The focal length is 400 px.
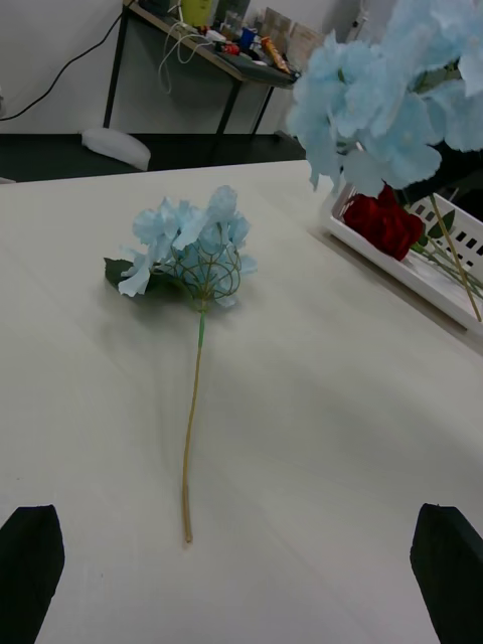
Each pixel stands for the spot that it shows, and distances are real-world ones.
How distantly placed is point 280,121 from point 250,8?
132.7cm

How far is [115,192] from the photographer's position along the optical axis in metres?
0.549

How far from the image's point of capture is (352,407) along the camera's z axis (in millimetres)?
422

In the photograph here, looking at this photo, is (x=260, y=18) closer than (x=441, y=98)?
No

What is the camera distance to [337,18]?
312.6 cm

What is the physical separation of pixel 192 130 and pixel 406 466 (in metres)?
2.951

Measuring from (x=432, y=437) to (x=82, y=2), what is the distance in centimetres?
223.2

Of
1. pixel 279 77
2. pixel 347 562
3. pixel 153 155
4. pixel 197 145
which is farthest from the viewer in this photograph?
pixel 197 145

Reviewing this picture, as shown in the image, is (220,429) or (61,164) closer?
(220,429)

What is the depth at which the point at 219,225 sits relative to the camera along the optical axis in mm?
379

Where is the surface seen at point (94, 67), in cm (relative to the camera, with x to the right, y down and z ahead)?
(-73.9, -129.8, 198.8)

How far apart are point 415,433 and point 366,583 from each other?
0.187 metres

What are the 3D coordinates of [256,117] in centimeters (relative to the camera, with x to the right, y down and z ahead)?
(14.6, -179.1, 342.2)

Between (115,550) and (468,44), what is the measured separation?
1.233 ft

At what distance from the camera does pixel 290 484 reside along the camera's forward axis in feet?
1.066

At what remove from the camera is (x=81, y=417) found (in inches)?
11.69

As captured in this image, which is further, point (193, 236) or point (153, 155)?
point (153, 155)

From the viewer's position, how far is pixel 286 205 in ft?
2.468

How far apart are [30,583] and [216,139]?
6.838 feet

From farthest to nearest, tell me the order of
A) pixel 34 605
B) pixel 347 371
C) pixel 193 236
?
1. pixel 347 371
2. pixel 193 236
3. pixel 34 605

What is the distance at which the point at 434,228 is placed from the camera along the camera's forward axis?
814 mm

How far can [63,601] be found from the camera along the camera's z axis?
0.217 m

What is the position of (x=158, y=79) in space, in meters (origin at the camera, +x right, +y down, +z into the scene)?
(-0.483, -1.451, 2.338)
